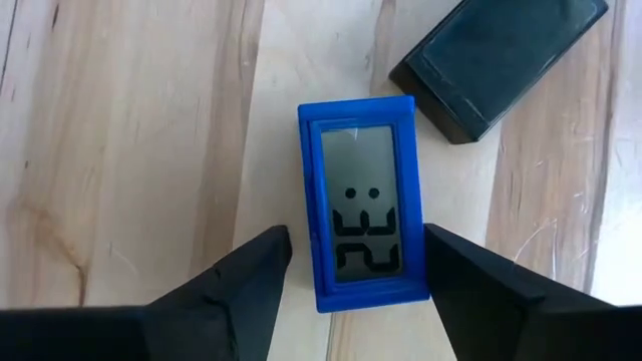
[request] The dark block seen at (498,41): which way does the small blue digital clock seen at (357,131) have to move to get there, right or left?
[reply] right
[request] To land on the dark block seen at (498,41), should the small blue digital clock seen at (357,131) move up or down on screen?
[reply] up
